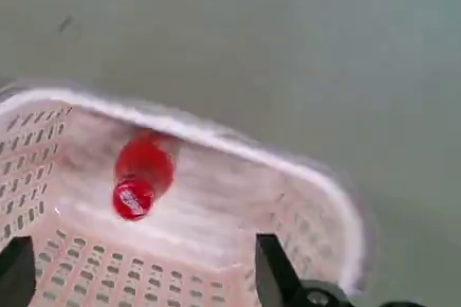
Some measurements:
What left-right shift would put the TCP in line with the red cap? Answer: 15 millimetres to the left.
If the gripper moves 300 millimetres in the direction it points, is it still short of the red cap, or not? Yes or no? Answer: No.
